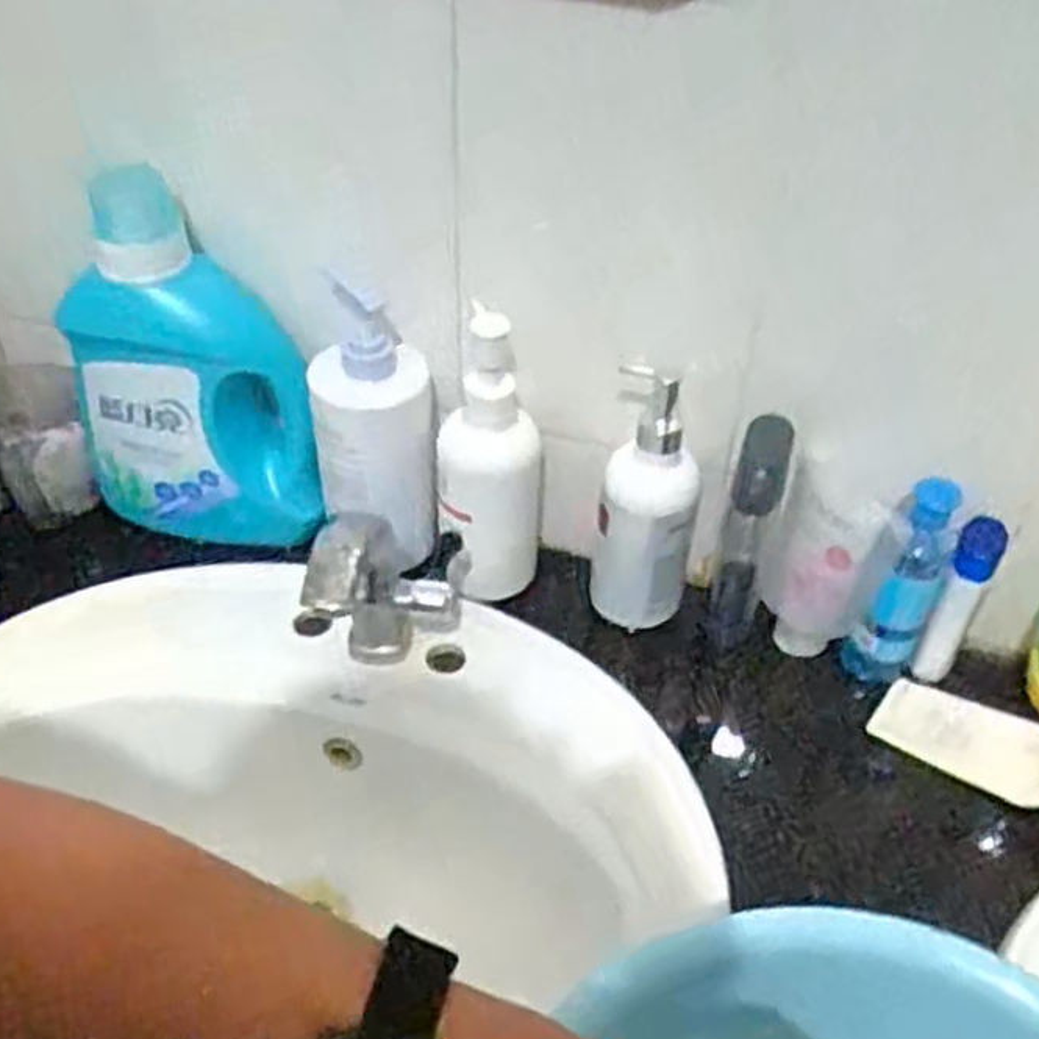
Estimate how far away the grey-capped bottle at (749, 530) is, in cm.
73.7
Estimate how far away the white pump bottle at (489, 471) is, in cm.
74.4
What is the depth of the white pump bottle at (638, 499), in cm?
75.6
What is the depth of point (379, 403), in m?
0.731
